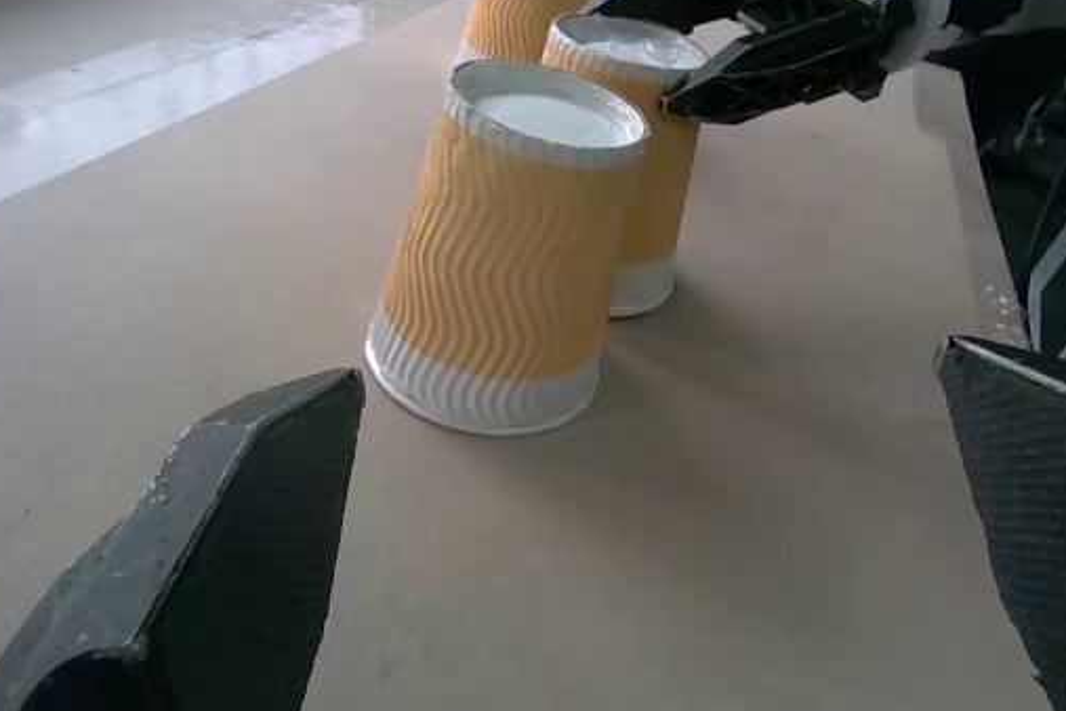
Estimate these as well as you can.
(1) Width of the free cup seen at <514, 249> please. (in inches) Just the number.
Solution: 2.2
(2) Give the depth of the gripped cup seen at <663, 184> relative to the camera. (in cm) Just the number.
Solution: 27.0
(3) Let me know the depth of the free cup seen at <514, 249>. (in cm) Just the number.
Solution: 20.2
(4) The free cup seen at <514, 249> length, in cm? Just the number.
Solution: 10.1
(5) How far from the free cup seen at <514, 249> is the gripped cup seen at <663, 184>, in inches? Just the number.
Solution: 3.4
